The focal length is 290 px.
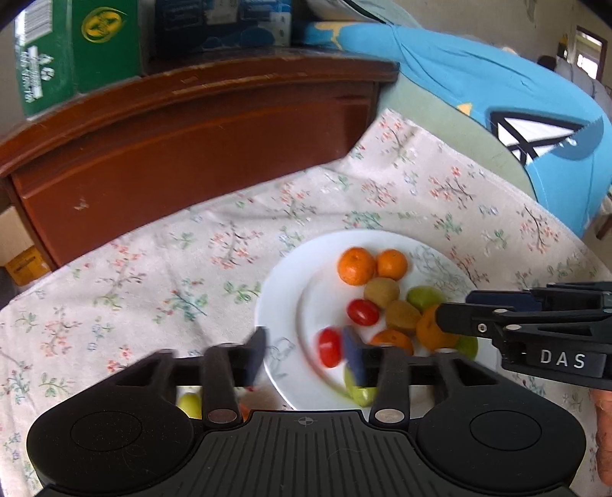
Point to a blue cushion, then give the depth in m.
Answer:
(497,88), 0.208 m

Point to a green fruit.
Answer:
(189,405)

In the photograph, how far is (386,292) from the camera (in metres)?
0.217

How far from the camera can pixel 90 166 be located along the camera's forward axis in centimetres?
19.0

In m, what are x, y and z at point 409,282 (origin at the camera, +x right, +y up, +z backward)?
(0.095, -0.017, -0.251)

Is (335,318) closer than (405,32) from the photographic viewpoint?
Yes

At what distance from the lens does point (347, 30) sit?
0.331 m

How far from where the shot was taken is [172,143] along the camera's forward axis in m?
0.230

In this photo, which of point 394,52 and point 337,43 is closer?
point 394,52

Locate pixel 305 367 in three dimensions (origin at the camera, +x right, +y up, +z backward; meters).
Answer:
(-0.001, -0.071, -0.187)

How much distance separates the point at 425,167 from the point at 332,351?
0.847ft

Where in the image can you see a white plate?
(283,306)

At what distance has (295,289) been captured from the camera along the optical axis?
9.18 inches

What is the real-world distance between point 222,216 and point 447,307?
0.231 metres

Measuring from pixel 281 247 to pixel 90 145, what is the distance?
0.680 ft

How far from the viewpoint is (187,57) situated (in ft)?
0.905

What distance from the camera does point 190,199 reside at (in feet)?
0.938

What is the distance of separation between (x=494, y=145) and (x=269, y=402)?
12.85 inches

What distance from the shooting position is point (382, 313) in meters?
0.222

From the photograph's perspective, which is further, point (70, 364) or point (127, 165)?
point (127, 165)

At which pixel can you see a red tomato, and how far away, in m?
(329,347), 0.188 m
